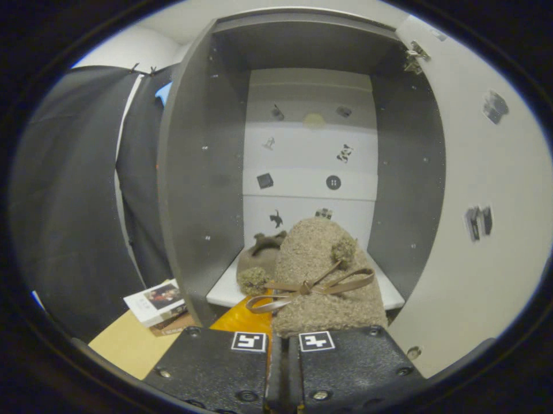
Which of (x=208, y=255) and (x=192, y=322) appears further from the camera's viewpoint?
(x=192, y=322)

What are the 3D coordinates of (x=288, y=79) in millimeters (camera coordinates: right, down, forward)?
(29, -396, 384)

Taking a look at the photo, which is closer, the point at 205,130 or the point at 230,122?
the point at 205,130

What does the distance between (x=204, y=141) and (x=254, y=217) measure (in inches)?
10.13

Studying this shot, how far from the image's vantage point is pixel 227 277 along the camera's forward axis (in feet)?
1.090

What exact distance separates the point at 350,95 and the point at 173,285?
0.913 meters

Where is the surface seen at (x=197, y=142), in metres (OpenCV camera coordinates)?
(-0.124, -0.117, 0.257)

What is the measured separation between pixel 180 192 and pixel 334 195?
0.340m

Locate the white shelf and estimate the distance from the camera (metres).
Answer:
[226,295], 0.275 metres

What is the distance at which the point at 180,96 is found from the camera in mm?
186

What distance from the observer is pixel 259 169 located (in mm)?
445

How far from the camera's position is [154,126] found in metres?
0.633

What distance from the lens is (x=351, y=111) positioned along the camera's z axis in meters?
0.383

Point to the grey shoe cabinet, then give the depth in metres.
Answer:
[200,173], 0.276 metres

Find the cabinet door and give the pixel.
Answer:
(481, 200)

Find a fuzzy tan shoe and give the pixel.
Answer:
(327, 276)

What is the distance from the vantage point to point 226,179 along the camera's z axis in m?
0.367

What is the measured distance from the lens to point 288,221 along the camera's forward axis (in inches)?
18.17

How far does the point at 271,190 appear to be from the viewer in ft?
1.480

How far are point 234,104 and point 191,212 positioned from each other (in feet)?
0.951

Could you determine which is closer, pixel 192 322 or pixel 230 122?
pixel 230 122

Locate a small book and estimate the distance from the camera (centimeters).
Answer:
[156,302], 43.6 centimeters
